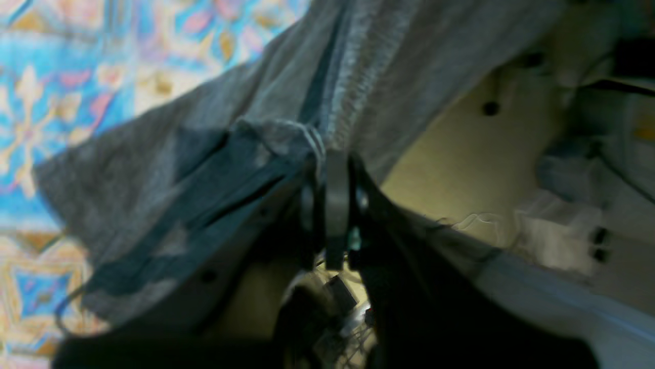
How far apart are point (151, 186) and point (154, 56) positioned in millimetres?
72

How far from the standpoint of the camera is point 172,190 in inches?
6.13

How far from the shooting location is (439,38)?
0.712ft

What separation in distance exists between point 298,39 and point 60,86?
0.423 ft

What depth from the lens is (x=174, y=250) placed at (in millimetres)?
159

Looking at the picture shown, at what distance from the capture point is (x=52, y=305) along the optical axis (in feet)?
0.493

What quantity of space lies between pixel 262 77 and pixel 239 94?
0.057 ft

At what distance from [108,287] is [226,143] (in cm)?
10.3

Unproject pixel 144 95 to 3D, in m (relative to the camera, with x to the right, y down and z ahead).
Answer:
(-0.105, -0.051, 0.153)

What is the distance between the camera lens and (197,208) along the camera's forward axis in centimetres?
15.8

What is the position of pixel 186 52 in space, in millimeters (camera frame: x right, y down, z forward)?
(-84, -77, 159)

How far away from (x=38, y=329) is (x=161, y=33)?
0.177 m

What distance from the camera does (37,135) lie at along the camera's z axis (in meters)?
0.135

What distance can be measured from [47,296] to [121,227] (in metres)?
0.052

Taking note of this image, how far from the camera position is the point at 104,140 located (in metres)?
0.148

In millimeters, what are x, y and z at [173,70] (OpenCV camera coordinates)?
(-91, -66, 157)

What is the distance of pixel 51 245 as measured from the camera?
0.145m

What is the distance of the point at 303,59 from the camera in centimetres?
17.1
